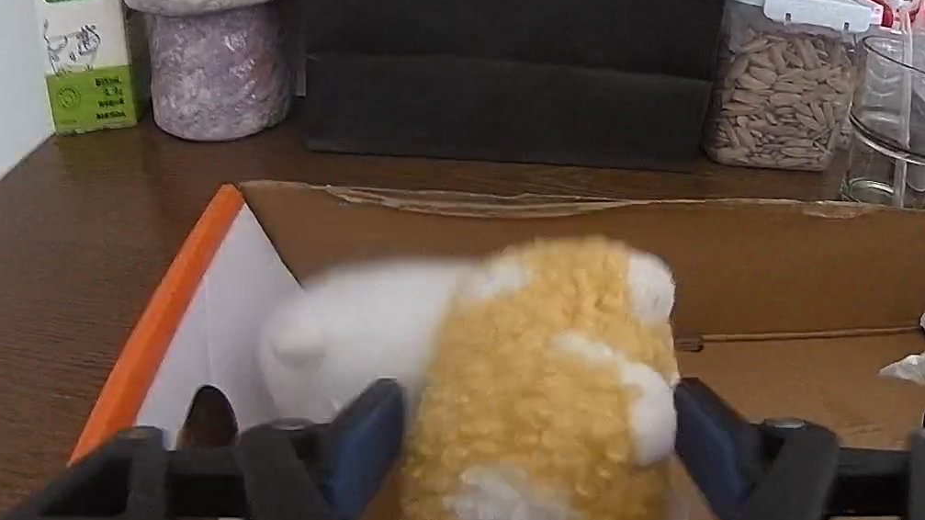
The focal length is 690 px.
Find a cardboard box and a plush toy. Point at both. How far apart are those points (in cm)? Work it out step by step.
Cardboard box: pixel (796, 302), depth ≈ 29.2 cm
Plush toy: pixel (541, 439), depth ≈ 11.2 cm
Gap in the image plane ≈ 11.5 cm
Depth gap = 29.2 - 11.2 = 18.0 cm
Total distance = √(gap in the image plane² + depth gap²) = √(11.5² + 18.0²) = 21.4 cm
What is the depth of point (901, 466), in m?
0.087
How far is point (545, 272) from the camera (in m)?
0.139
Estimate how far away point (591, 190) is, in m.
0.421
